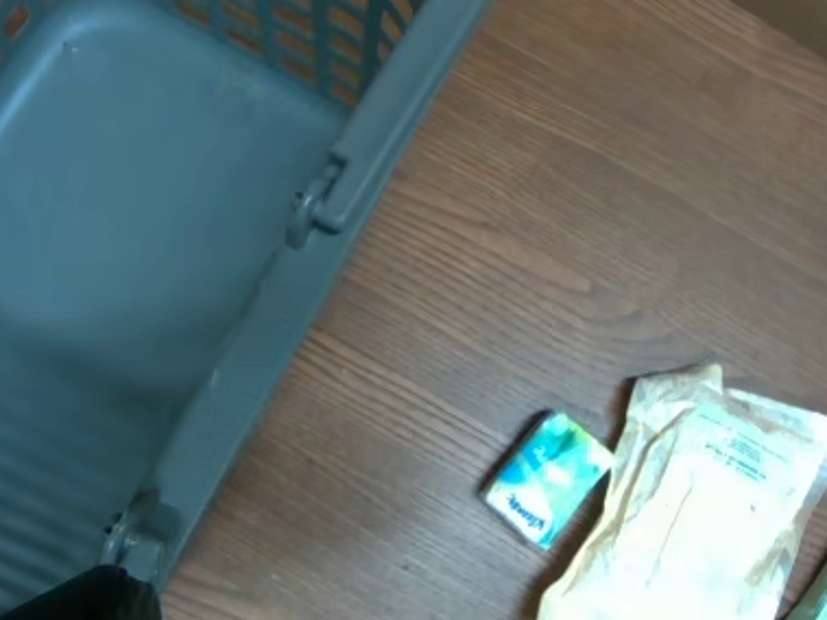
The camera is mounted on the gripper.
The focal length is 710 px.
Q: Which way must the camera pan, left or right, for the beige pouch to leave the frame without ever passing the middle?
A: left
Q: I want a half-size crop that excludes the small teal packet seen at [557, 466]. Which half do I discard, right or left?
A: right
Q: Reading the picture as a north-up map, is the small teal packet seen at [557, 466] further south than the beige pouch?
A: no
